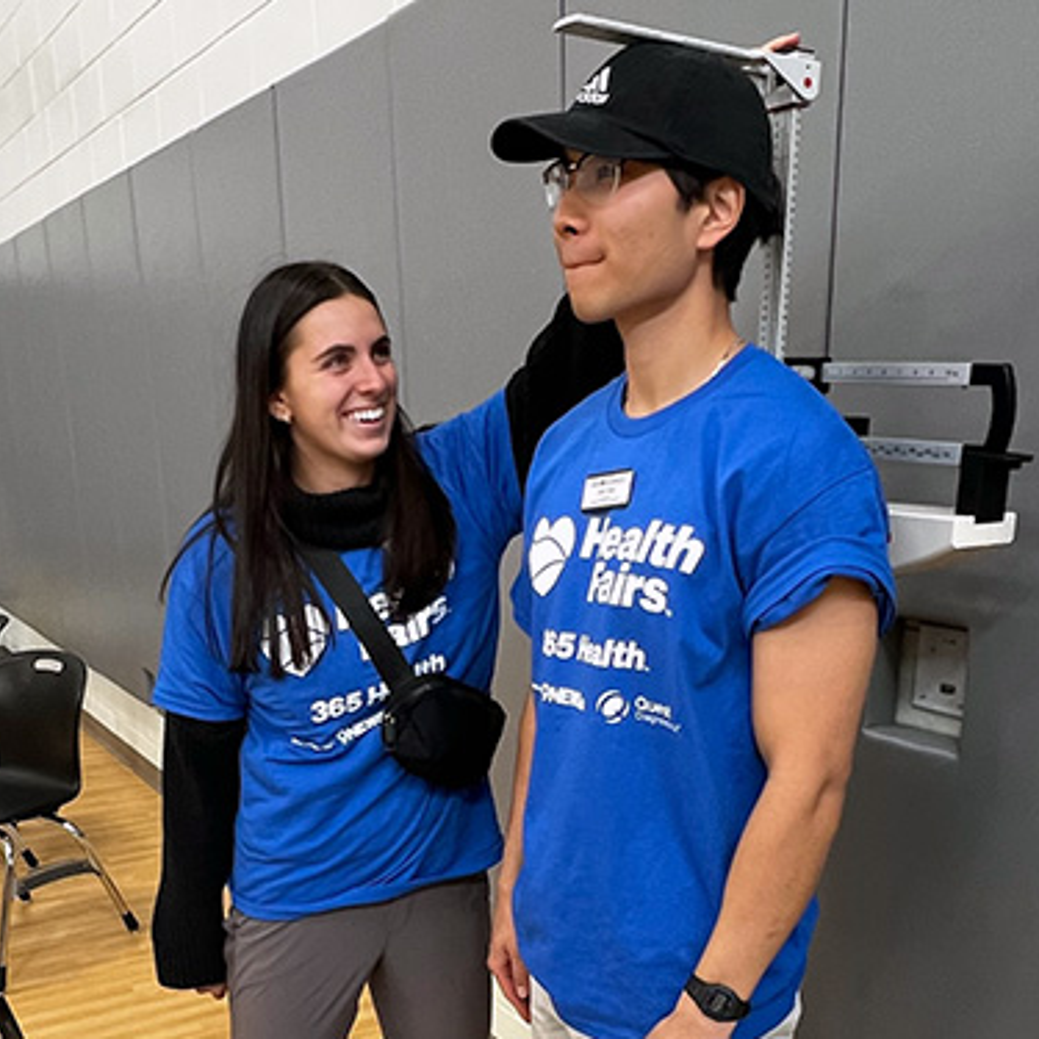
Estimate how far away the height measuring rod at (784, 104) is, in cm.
94.8
